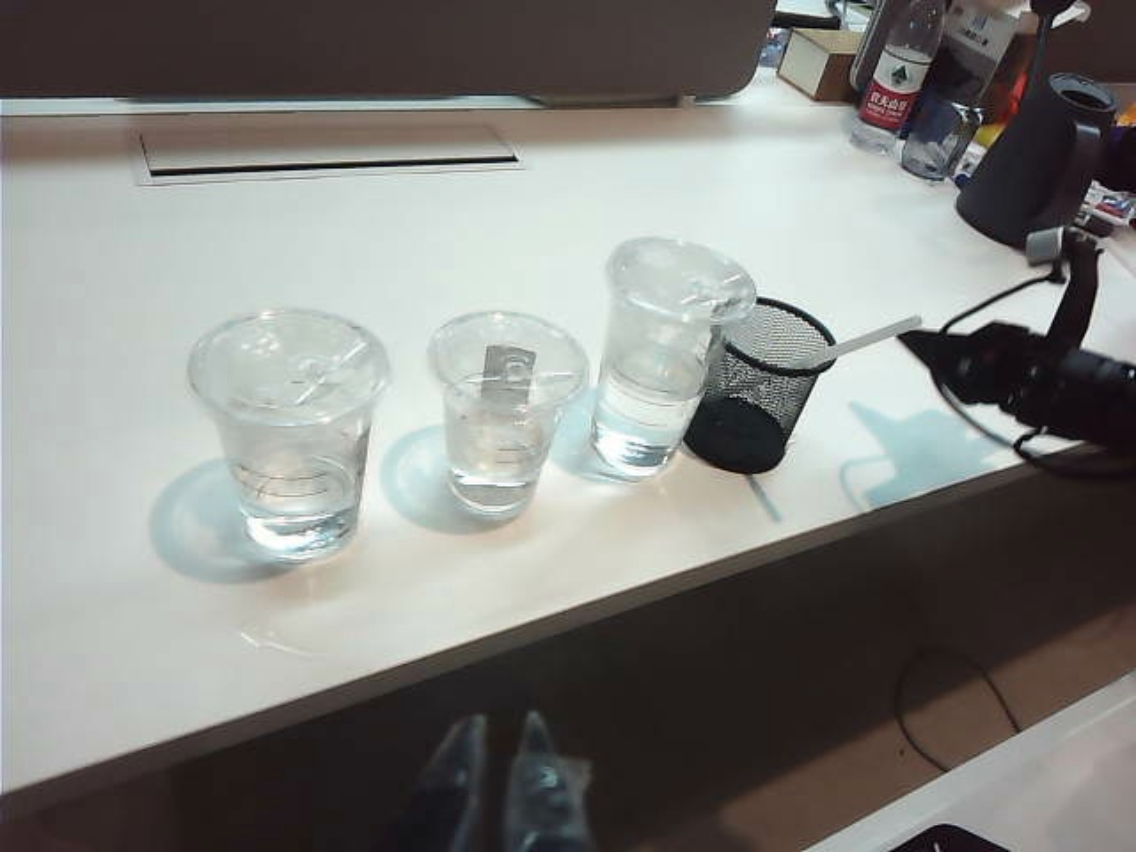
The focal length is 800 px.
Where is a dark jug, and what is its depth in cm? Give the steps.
Pixel: (1026, 187)
Endpoints: (1003, 132), (1085, 189)
Size in the image = sqrt((1085 - 1003)^2 + (189 - 132)^2) = 100 px
True size ≈ 11.3 cm
Distance = focal length * true size / size in the image = 800 * 11.3 / 100 = 90.4 cm
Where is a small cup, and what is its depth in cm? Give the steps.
Pixel: (506, 368)
Endpoints: (451, 484), (528, 317)
Size in the image = sqrt((528 - 451)^2 + (484 - 317)^2) = 184 px
True size ≈ 11.7 cm
Distance = focal length * true size / size in the image = 800 * 11.7 / 184 = 50.9 cm
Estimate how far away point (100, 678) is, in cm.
40.0
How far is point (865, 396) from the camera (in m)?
0.702
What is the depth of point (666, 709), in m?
1.260
